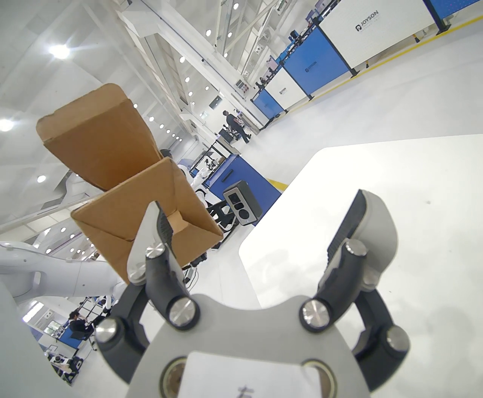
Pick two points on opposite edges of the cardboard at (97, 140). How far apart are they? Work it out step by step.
True size ≈ 7.9 cm
Edges: (62, 161), (141, 116)
Size in pixels = √((141 - 62)² + (161 - 116)²) = 91 px
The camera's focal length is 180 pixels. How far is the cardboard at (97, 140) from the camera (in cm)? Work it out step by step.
Distance from the camera = focal length · true size / size in pixels = 180 · 7.9 / 91 = 15.6 cm
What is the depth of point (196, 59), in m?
4.01
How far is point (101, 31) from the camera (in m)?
2.98
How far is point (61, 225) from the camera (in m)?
4.37
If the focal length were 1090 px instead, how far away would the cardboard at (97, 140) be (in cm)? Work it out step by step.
Distance from the camera = focal length · true size / size in pixels = 1090 · 7.9 / 91 = 94.6 cm
